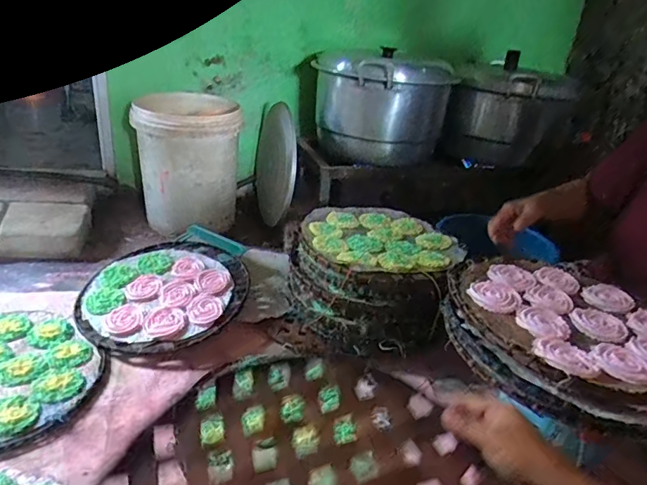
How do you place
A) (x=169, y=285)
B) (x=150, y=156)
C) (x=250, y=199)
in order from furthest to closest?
1. (x=250, y=199)
2. (x=150, y=156)
3. (x=169, y=285)

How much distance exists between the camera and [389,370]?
39.43 inches

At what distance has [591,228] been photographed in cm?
121.4

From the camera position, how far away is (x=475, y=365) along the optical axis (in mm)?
717

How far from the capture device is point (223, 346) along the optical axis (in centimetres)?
101.9

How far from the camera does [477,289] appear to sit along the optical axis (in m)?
0.79

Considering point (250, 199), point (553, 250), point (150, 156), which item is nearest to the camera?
point (553, 250)

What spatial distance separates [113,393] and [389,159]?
0.99 m

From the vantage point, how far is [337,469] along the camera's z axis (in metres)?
0.45

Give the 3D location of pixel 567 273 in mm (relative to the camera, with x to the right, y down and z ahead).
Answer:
(452, 57, 893)

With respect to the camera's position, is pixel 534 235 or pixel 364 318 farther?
pixel 534 235

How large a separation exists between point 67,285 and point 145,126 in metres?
0.47

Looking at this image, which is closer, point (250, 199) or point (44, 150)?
point (250, 199)

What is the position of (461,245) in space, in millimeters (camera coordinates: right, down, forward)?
(319, 7, 1113)

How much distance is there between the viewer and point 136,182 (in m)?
1.66

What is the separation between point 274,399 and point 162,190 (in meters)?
1.06

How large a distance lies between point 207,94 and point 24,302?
2.871ft

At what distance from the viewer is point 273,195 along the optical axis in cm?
150.6

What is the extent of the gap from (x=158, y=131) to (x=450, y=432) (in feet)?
3.70

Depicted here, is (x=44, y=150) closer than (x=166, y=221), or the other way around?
(x=166, y=221)

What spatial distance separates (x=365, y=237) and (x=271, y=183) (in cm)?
52.0

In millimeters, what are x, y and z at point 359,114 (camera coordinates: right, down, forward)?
(104, -378, 1417)

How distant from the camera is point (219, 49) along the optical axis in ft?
5.20
